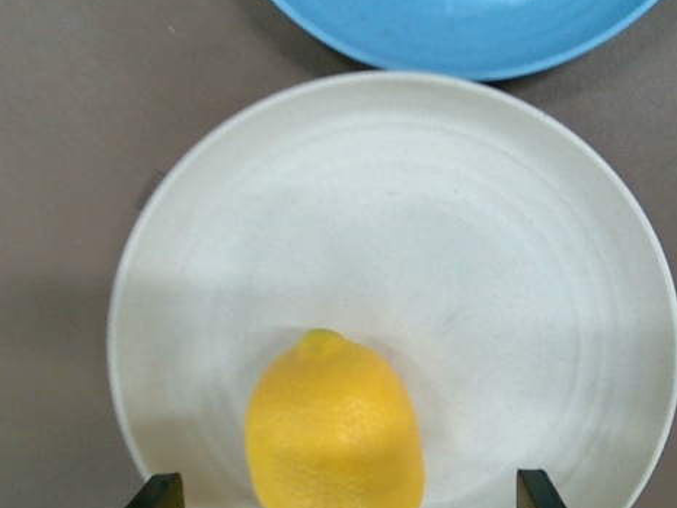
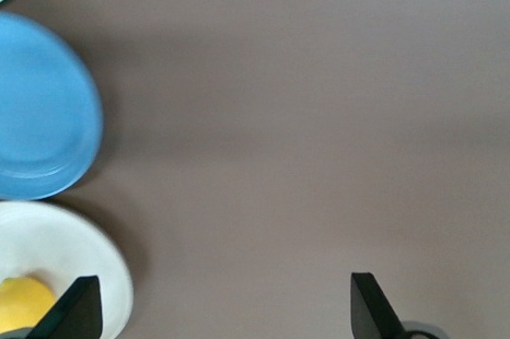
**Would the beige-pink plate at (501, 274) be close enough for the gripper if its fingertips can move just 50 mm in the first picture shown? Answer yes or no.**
no

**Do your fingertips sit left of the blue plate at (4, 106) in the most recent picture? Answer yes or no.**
no

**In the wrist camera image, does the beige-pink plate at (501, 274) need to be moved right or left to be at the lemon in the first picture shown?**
left

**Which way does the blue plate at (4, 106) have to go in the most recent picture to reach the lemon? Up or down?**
down

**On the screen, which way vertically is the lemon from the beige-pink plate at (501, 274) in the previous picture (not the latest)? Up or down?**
down

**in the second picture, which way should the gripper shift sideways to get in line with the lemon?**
left

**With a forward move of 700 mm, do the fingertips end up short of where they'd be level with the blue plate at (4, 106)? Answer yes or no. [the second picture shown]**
no

